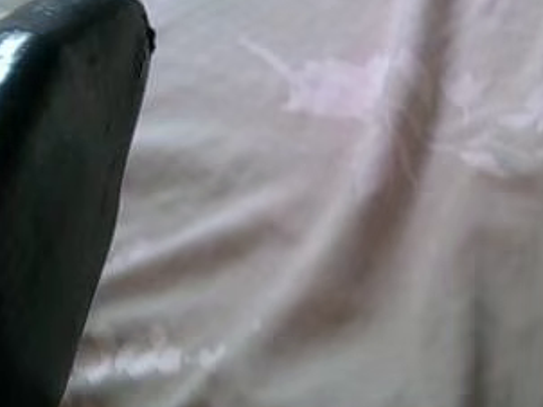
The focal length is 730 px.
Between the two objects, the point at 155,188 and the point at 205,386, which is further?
the point at 155,188

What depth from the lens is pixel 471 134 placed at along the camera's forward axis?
0.30 m

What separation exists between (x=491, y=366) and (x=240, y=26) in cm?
24.8

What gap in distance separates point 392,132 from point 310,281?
0.272 ft

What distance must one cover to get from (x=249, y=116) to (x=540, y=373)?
0.611ft

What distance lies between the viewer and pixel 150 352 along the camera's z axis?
289 millimetres

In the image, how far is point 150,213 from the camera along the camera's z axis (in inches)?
13.02

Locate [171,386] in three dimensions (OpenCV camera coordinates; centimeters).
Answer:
(-3.4, 6.5, 27.5)

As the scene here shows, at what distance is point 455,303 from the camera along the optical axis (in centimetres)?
25.0

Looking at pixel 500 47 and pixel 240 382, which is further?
pixel 500 47

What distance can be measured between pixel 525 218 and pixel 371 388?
0.283 ft

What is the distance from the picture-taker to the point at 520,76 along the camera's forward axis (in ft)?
1.03

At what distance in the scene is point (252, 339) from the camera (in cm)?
26.8

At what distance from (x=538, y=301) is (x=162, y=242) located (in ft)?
0.52

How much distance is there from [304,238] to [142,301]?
6.9 centimetres

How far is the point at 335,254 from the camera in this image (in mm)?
281

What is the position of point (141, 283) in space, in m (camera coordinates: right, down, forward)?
(-0.051, 0.032, 0.309)

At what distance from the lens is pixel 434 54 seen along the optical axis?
345 millimetres

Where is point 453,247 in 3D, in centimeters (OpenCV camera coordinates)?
(6.9, 1.7, 26.5)

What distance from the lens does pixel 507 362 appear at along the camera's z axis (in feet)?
0.77
